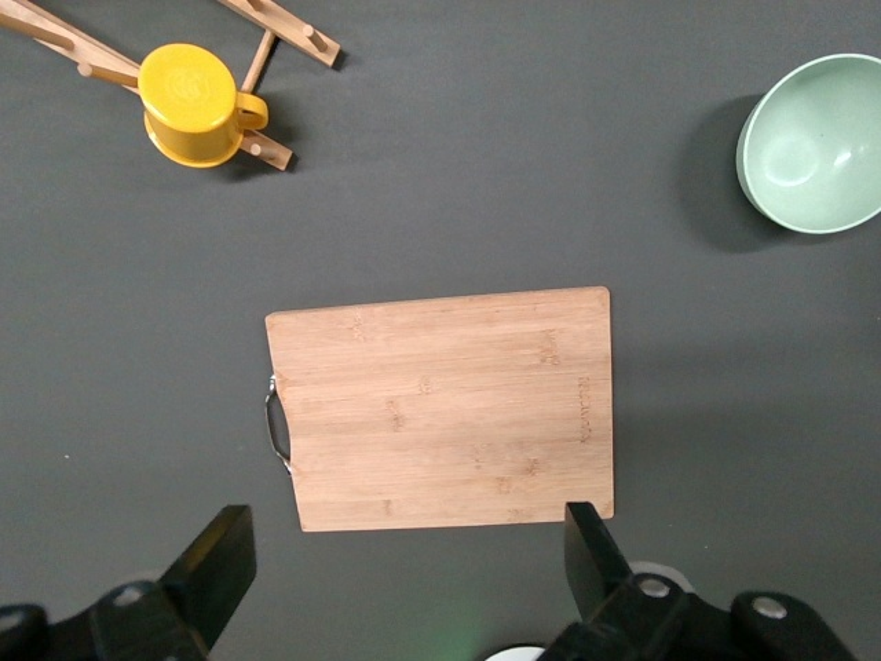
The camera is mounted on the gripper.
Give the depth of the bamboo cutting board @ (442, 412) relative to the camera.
0.533 meters
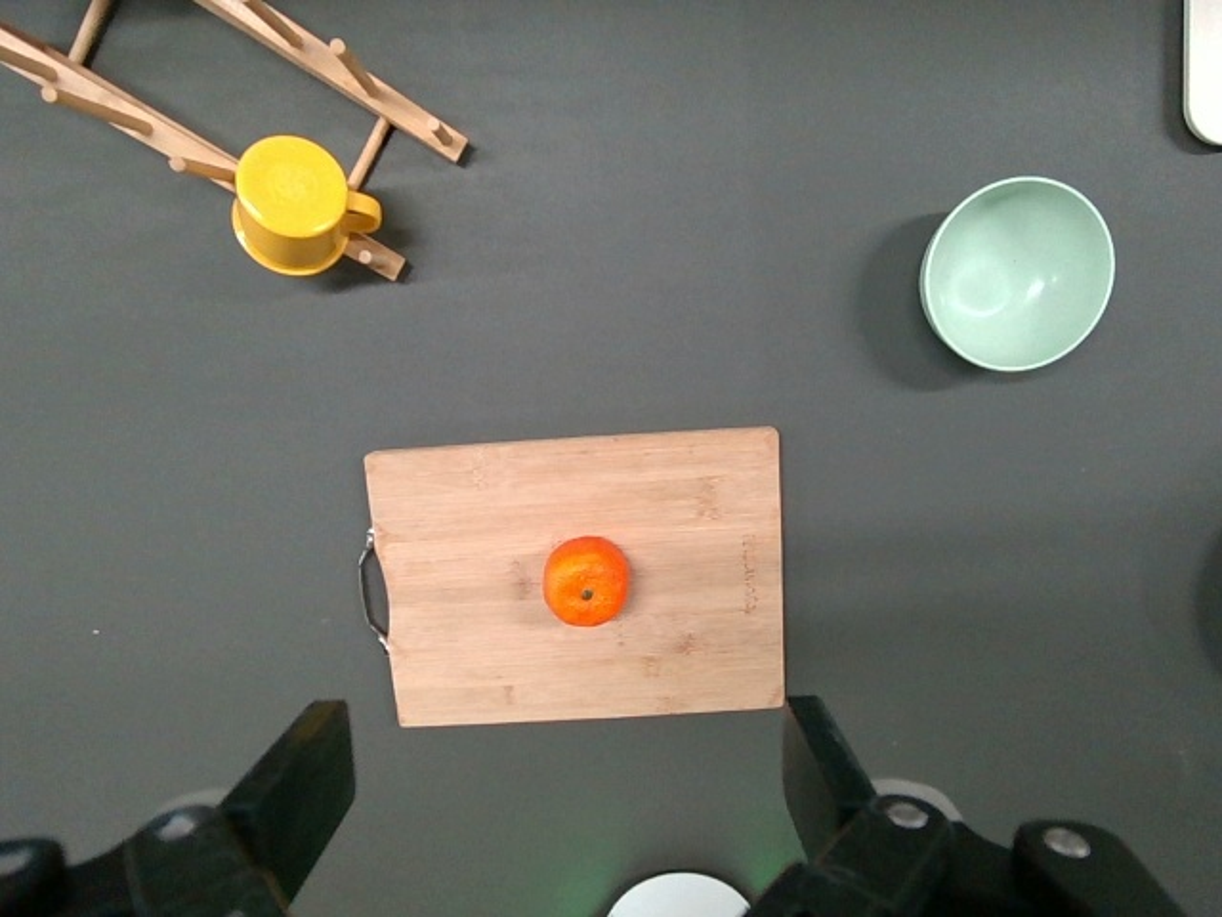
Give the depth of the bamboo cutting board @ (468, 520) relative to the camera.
0.602 meters
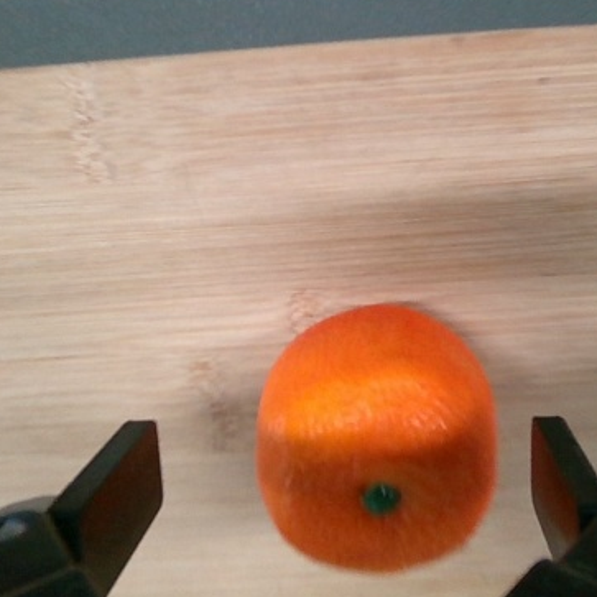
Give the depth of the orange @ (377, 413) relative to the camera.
0.153 meters
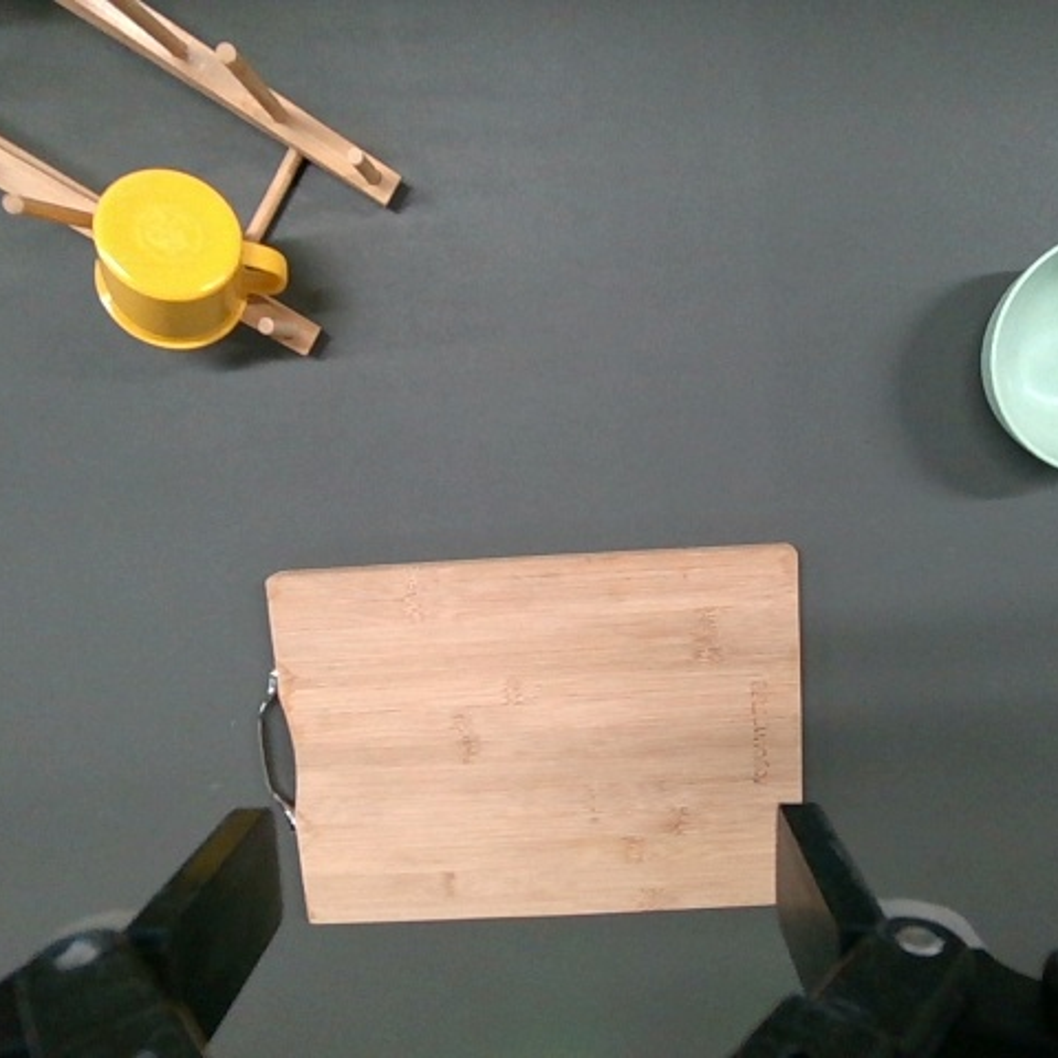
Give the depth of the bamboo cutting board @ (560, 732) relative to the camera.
0.546 meters
